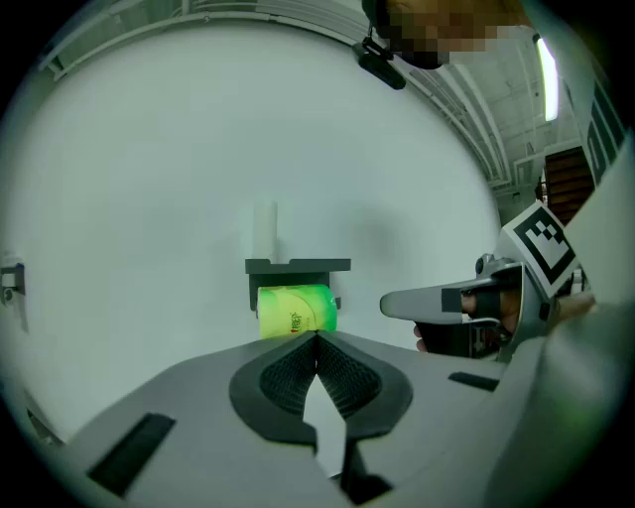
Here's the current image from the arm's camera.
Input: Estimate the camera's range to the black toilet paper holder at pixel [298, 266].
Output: 21.1 cm
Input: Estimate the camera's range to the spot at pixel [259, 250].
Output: 21.4 cm
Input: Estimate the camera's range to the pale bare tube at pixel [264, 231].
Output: 21.6 cm
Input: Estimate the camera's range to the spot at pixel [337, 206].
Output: 34.3 cm
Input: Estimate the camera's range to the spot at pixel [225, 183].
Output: 25.1 cm
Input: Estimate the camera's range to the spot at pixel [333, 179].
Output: 34.1 cm
